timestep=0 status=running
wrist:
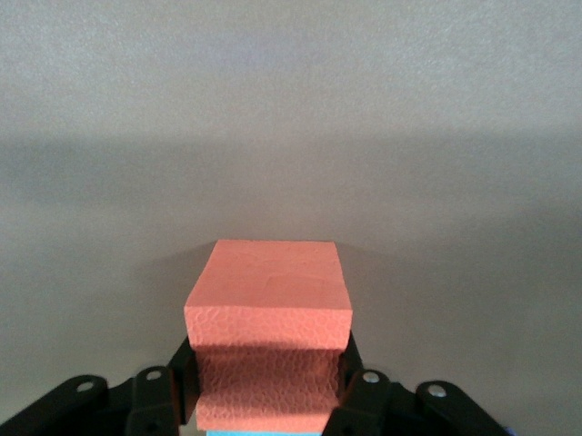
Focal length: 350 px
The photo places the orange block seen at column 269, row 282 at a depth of 13.9 cm.
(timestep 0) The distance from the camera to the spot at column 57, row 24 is 14.6 cm.
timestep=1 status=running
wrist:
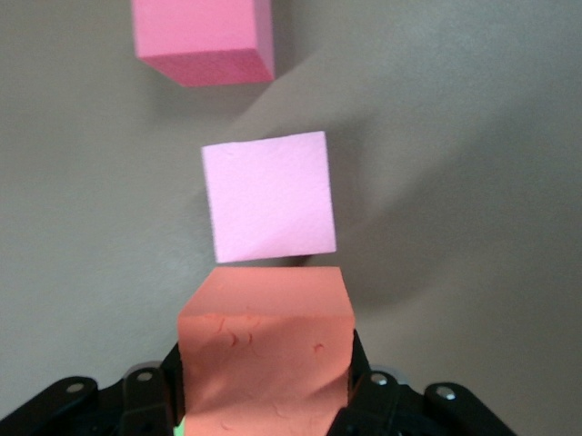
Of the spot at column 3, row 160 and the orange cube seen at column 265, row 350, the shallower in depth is the orange cube seen at column 265, row 350.
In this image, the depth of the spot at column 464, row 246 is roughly 22.9 cm.
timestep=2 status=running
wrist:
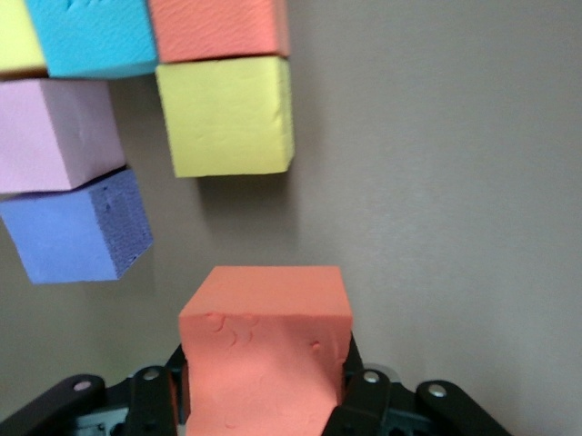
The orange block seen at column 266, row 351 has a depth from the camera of 12.2 cm.
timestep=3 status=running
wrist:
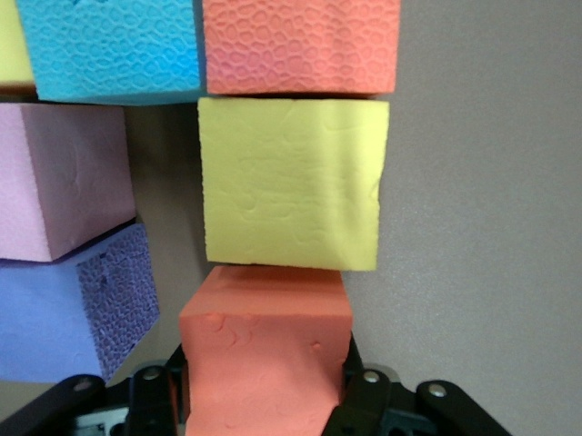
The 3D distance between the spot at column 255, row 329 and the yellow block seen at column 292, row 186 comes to 5.0 cm.
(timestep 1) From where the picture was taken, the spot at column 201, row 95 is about 23.2 cm away.
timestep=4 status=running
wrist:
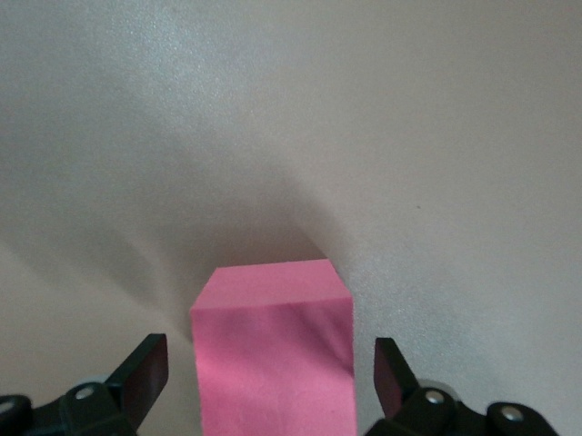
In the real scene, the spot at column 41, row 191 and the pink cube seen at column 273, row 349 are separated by 14.1 cm, point to point.
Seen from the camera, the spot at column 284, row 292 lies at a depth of 13.9 cm.
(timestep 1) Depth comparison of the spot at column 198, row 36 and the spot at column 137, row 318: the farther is the spot at column 137, row 318.
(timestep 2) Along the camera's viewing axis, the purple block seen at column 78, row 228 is 21.7 cm out.
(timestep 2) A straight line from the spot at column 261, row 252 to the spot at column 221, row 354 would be 15.5 cm long.
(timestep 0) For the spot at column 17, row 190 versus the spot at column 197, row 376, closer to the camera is the spot at column 197, row 376.
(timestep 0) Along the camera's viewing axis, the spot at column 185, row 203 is 17.2 cm out.
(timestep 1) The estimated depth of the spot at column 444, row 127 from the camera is 22.1 cm.
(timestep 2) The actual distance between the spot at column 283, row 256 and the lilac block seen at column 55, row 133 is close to 16.7 cm.
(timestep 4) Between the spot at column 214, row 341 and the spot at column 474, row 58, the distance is 18.2 cm.
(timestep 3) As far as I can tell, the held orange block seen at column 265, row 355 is 12.2 cm from the camera.
